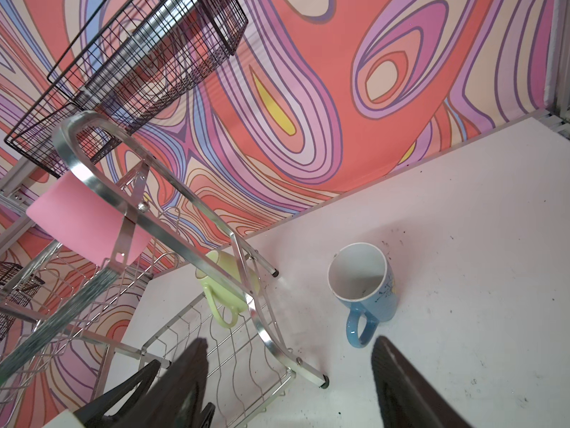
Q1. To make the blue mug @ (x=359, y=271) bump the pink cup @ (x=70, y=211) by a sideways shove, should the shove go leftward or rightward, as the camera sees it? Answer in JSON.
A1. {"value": "leftward"}

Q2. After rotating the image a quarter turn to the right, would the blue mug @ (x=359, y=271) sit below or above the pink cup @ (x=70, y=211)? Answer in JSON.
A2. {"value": "below"}

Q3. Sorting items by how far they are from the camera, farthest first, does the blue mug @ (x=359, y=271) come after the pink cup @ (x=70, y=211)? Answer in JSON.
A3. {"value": "no"}

